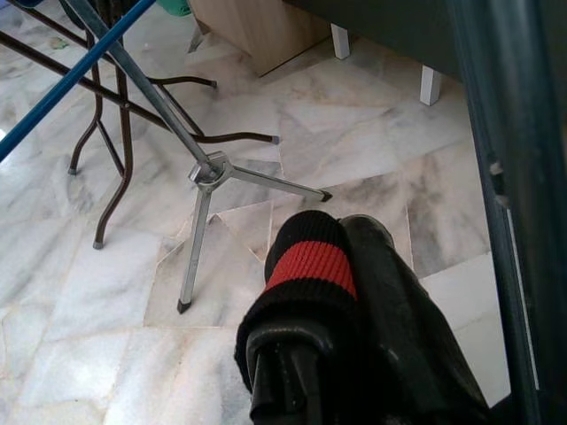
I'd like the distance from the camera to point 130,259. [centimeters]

Around 94.5 centimeters

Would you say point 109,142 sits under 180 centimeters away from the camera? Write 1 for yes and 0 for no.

1

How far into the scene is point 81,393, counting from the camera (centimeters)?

Around 76.9 centimeters

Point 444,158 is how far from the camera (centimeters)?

Around 88.5 centimeters

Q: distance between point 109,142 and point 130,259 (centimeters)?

Around 35.9 centimeters

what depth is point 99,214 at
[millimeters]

Around 1079 millimeters

